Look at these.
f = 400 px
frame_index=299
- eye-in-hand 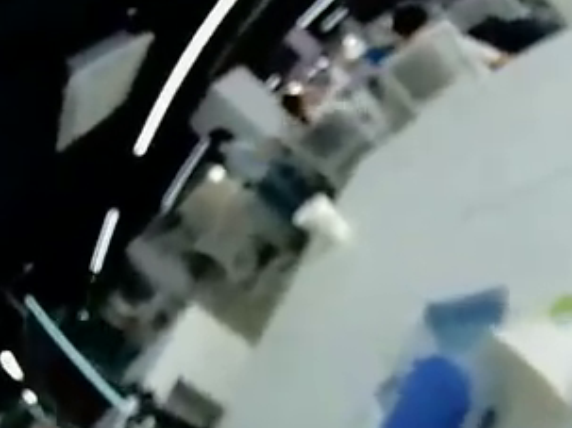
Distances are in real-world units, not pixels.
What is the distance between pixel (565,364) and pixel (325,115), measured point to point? 9.2 ft
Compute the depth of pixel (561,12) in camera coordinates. 6.7 ft
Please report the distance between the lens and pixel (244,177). 11.8 ft
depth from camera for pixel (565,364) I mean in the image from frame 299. 0.5 ft
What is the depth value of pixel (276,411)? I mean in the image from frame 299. 1.5 ft
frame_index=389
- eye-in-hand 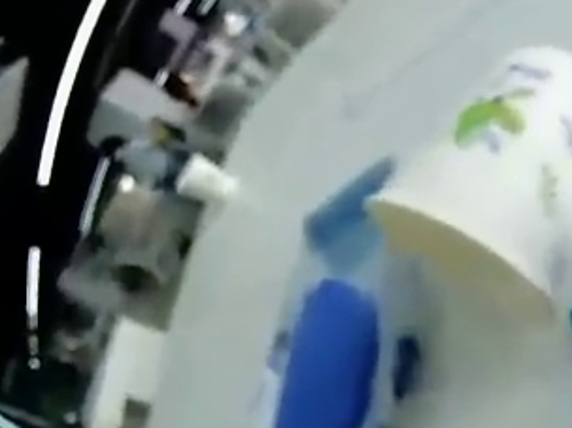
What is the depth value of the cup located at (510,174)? 0.3 ft
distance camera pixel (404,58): 1.1 ft
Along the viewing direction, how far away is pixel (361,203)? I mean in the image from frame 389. 0.7 ft
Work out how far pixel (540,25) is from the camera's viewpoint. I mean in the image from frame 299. 6.1 ft
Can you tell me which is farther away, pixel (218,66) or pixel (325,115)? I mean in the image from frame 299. pixel (218,66)
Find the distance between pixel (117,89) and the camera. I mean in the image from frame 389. 12.5 ft
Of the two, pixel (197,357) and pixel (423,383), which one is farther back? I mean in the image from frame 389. pixel (197,357)
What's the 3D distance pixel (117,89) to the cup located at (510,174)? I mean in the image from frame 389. 14.4 ft
